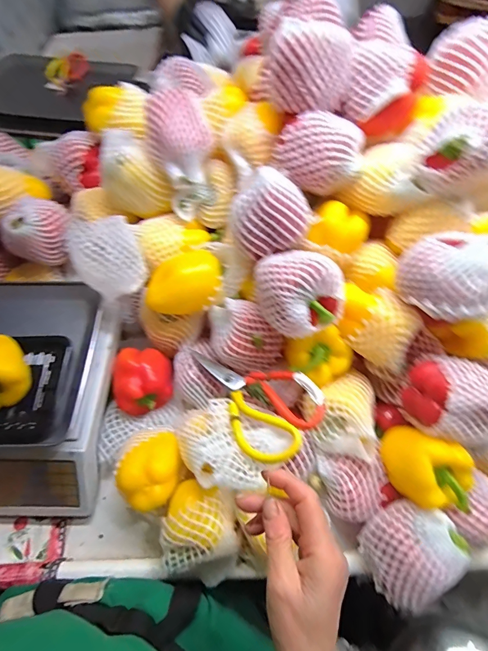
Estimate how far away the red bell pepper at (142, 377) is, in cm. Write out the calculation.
Endpoints: (134, 347), (134, 416)
True size ≈ 10.3 cm
Apparent size = 416 - 347 = 69 px
Focal length ≈ 350 px
Depth = focal length × true size / apparent size = 350 × 10.3 / 69 = 52.2 cm
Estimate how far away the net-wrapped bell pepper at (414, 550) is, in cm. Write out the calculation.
Endpoints: (378, 512), (445, 593)
True size ≈ 11.7 cm
Apparent size = √((445 - 378)² + (593 - 512)²) = 105 px
Depth = focal length × true size / apparent size = 350 × 11.7 / 105 = 39.0 cm
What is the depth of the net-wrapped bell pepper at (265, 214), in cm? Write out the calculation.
Endpoints: (295, 185), (240, 249)
True size ≈ 10.6 cm
Apparent size = √((295 - 240)² + (249 - 185)²) = 84 px
Depth = focal length × true size / apparent size = 350 × 10.6 / 84 = 44.2 cm
